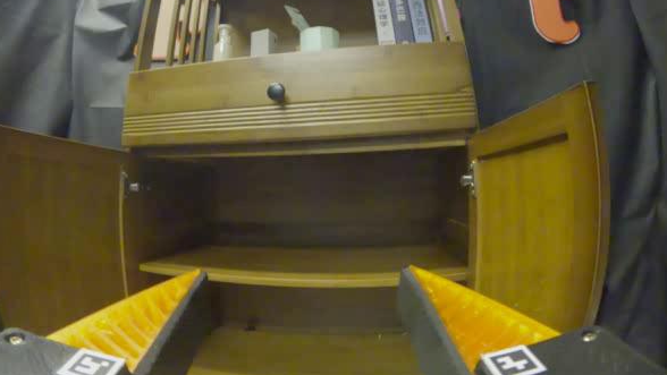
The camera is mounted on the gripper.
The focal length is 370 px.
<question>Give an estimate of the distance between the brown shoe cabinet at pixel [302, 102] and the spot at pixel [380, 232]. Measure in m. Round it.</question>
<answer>0.47 meters</answer>
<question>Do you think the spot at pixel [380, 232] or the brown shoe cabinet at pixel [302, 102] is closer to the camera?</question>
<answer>The brown shoe cabinet at pixel [302, 102] sits closer.</answer>
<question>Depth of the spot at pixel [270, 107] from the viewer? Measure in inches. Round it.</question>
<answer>Approximately 19 inches.</answer>
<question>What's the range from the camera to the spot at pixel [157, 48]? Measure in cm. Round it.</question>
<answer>Looks like 70 centimeters.</answer>
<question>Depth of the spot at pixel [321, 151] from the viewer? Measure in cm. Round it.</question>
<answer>It's 49 centimeters away.</answer>
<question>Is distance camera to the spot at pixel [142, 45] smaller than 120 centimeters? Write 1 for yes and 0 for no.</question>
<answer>1</answer>
